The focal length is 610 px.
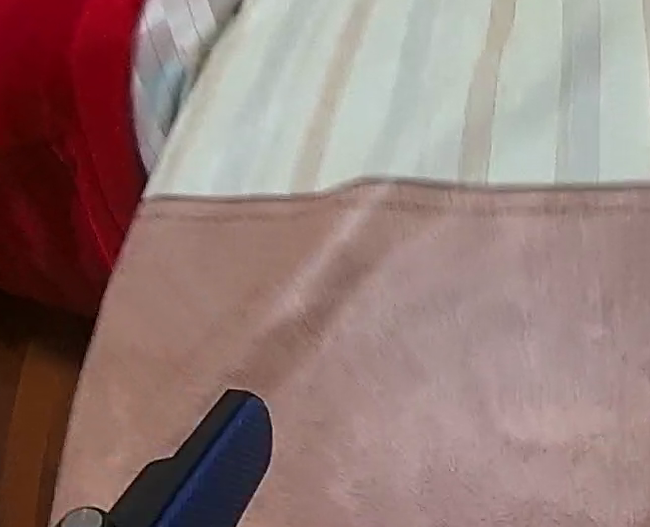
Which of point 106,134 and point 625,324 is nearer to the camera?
point 625,324

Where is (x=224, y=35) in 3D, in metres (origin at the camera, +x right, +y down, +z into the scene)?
(-0.070, -0.139, 0.364)

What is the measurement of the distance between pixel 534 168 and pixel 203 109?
192mm

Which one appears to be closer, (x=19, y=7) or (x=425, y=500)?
(x=425, y=500)

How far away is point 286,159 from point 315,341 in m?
0.095

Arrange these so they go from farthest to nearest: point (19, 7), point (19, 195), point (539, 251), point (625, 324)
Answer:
point (19, 195) > point (19, 7) > point (539, 251) > point (625, 324)

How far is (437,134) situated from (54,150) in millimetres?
300

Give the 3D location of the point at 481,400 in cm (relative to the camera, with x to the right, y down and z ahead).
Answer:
(5.2, 4.7, 20.1)

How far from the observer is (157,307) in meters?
0.282

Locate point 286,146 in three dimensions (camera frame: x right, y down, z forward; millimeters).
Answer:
(-20, -55, 293)

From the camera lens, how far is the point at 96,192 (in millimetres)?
420

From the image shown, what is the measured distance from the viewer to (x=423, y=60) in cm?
28.3

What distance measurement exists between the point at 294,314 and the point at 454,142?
3.88 inches

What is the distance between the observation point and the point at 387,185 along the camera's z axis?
25.7cm

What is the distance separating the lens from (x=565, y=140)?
0.756 ft

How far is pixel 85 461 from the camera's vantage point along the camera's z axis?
0.264 metres

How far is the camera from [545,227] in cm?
21.8

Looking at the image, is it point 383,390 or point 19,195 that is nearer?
point 383,390

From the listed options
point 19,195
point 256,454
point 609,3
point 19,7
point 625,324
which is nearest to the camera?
point 256,454

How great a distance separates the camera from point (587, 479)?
6.85 inches

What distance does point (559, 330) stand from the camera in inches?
7.84

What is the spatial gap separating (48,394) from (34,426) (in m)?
0.061
